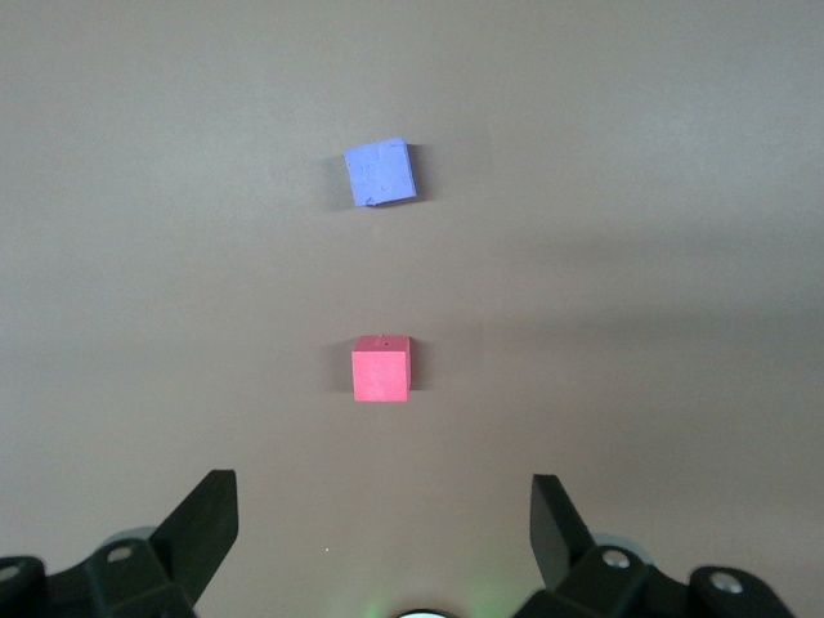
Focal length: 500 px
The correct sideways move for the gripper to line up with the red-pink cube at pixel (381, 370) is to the left.
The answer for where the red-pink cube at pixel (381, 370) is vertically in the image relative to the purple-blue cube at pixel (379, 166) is down.
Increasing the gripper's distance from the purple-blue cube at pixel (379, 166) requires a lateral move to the right.
